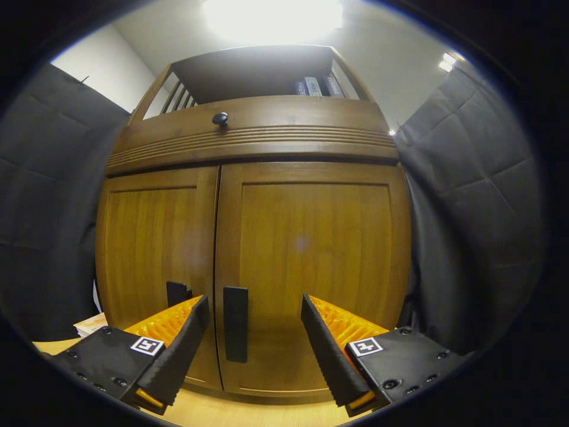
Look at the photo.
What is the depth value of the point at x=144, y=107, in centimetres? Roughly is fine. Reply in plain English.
Looking through the camera, the point at x=144, y=107 is about 34 cm away.
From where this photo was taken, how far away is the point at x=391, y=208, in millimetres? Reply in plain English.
In this image, the depth of the point at x=391, y=208 is roughly 234 mm.
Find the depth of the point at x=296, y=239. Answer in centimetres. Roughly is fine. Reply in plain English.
Looking through the camera, the point at x=296, y=239 is about 23 cm away.
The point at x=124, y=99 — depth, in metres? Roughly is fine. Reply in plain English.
The estimated depth of the point at x=124, y=99 from the camera is 0.88 m.
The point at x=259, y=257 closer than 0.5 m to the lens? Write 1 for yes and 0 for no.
1
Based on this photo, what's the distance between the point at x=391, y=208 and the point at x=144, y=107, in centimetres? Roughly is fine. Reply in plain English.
A string stretched from the point at x=391, y=208 to the point at x=144, y=107 would measure 62 cm.
